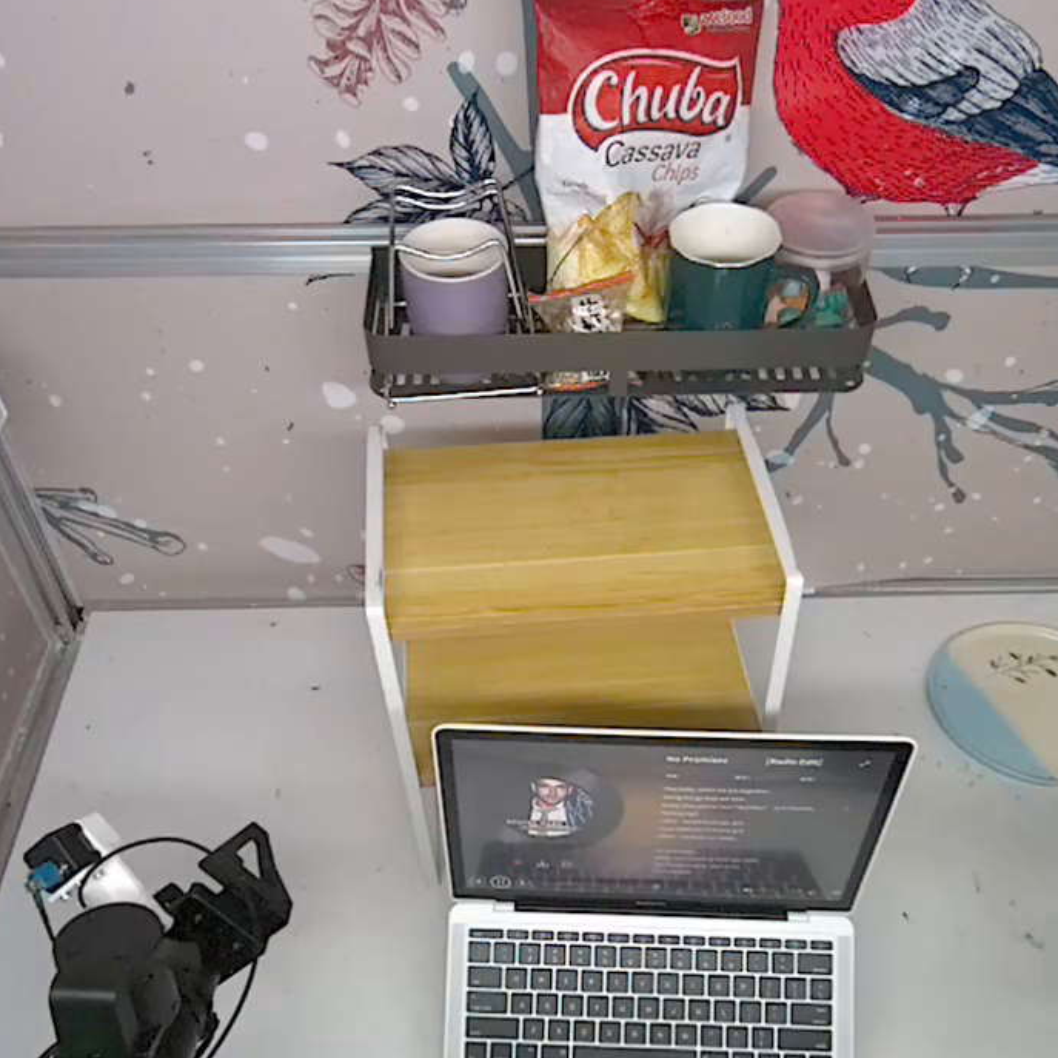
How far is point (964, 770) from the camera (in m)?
1.09
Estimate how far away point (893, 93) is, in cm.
89.6
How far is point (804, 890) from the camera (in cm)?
89.3
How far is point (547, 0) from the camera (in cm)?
76.4
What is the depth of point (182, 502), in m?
1.18
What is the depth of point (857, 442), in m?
1.18
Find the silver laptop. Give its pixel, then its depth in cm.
(649, 938), 84.1 cm
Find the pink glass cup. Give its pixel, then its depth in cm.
(830, 233), 86.1 cm
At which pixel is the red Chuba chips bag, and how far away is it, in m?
(646, 97), 0.795 m
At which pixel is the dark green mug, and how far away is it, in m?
(719, 265), 0.812 m
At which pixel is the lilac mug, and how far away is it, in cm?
(455, 270), 82.2 cm
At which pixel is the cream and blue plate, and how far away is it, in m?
(1029, 701), 1.136 m
